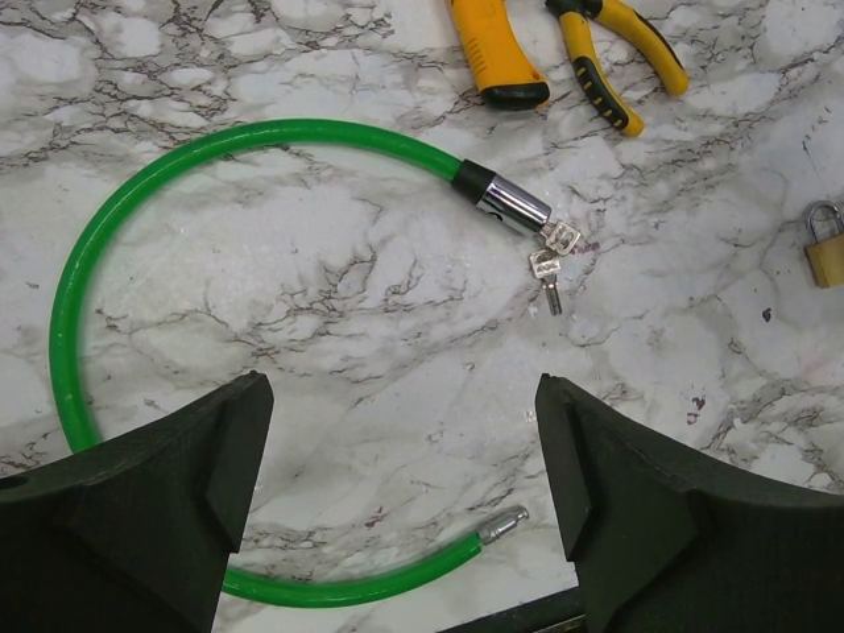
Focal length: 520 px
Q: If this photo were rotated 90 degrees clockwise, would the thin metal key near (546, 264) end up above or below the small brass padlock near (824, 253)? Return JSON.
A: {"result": "above"}
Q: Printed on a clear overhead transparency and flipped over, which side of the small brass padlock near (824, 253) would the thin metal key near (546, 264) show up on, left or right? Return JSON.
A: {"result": "right"}
